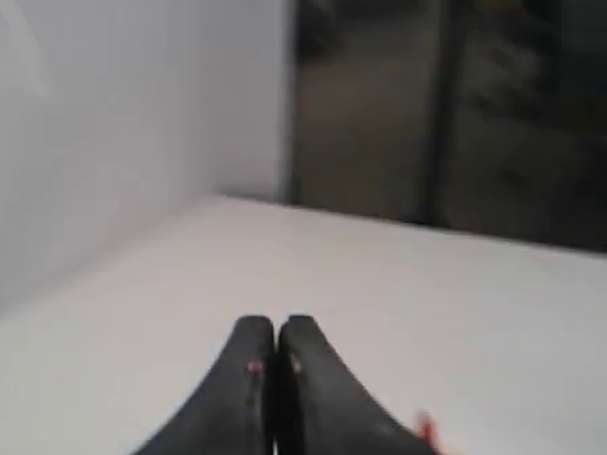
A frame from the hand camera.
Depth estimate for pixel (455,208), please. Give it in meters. Pixel (455,208) sits about 2.640 meters away.
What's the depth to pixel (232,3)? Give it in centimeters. Estimated at 81.1 centimeters.
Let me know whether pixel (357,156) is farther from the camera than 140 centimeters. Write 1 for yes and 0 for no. 1
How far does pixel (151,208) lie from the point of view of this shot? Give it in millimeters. Roughly 795 millimeters.
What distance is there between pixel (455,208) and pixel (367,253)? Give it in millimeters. Close to 1931 millimeters.
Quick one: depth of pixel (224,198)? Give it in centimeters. About 95.0 centimeters from the camera.
